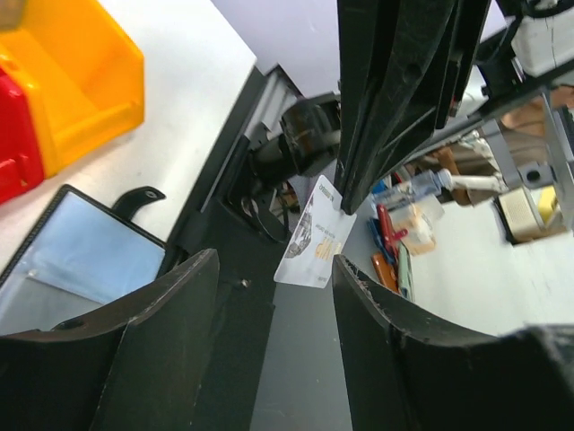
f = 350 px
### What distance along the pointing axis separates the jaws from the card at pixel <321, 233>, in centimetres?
It's 3.2 cm.

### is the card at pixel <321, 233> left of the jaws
no

